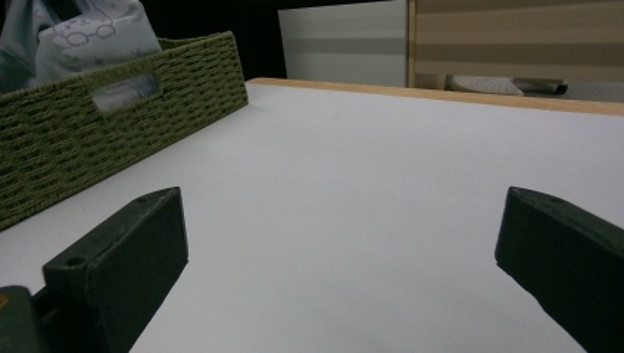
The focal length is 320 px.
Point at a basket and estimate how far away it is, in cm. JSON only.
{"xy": [69, 143], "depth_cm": 35.9}
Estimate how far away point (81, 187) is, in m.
0.38
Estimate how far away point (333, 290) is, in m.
0.21
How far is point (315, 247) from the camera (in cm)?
24.7
